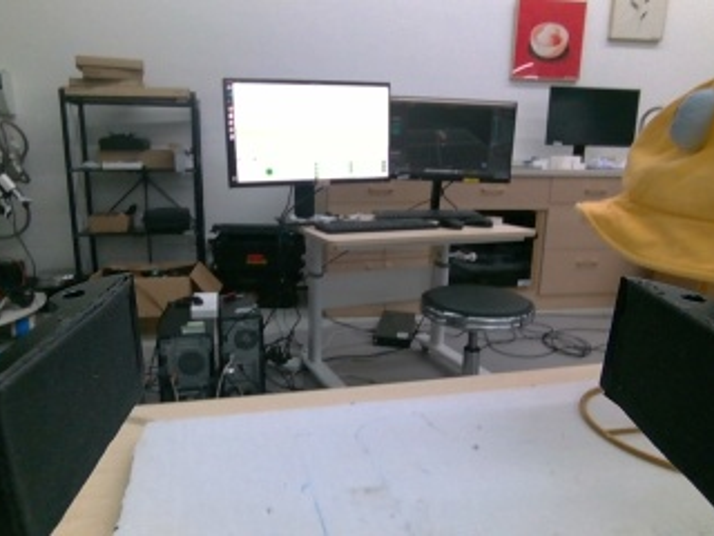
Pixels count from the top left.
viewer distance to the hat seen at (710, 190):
0.350 meters.
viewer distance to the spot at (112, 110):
2.821 meters.
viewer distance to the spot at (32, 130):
2.713 meters.
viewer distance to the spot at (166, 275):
2.504 meters.
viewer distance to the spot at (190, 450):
0.380 meters.
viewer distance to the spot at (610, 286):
3.061 meters.
